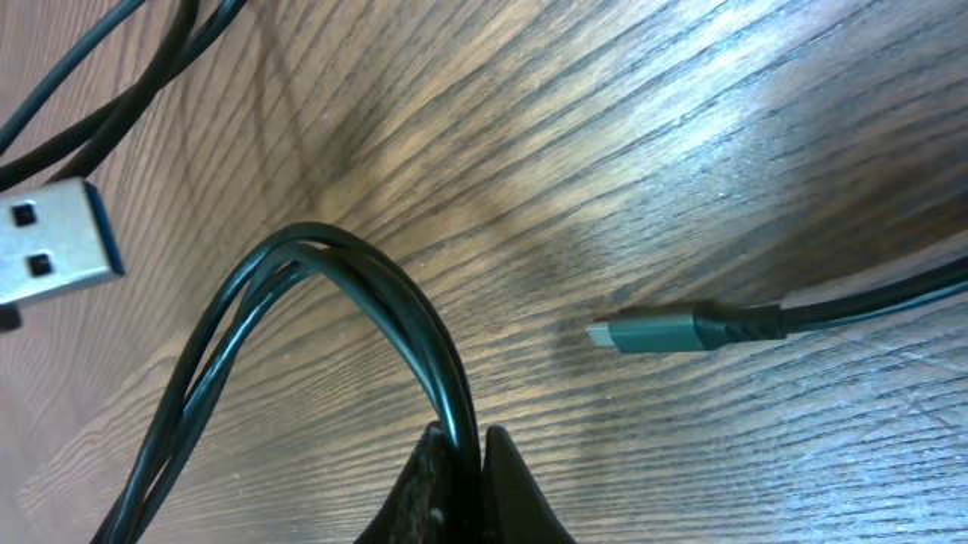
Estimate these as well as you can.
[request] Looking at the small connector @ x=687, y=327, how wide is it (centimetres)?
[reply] 1.1cm
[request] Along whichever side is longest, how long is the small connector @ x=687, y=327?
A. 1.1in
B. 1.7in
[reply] B
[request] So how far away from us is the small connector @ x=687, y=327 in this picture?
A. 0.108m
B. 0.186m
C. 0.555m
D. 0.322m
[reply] A
